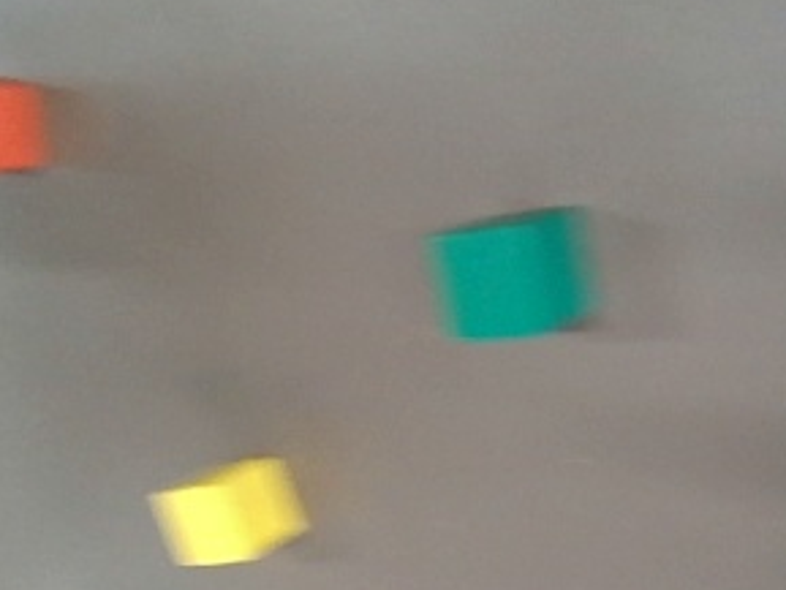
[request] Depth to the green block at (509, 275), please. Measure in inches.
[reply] 18.1 in
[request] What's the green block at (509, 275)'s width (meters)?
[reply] 0.071 m
